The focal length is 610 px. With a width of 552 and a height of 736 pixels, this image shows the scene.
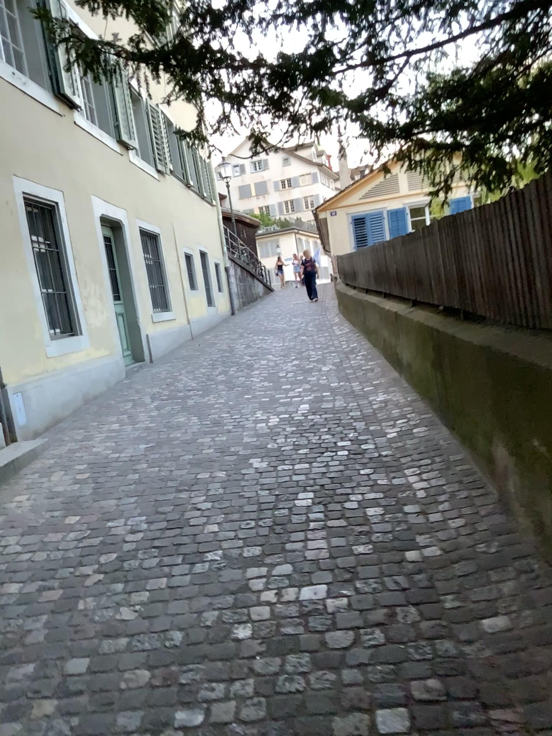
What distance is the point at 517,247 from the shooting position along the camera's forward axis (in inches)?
105

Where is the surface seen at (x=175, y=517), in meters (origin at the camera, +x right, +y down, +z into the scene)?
(-0.54, 0.86, 3.34)

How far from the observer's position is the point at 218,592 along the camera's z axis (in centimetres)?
254

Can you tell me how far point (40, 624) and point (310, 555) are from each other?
1.15 metres

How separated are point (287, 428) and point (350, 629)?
8.78ft

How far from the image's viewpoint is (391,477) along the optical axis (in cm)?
352

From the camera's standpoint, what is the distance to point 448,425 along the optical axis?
4.07 metres

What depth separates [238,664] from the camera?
81.3 inches

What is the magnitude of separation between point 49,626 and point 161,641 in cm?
50

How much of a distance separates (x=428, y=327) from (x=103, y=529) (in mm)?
2491

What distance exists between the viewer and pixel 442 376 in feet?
13.3

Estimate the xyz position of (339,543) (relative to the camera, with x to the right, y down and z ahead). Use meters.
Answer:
(0.30, 0.85, 2.83)

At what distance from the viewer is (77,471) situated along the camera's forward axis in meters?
4.31

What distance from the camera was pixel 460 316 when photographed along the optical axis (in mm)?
3801

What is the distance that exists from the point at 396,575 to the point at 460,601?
1.00 feet

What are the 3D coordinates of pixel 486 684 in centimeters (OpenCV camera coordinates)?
(63, 97, 184)

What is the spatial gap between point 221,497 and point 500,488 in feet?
5.07

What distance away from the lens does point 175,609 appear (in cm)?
244
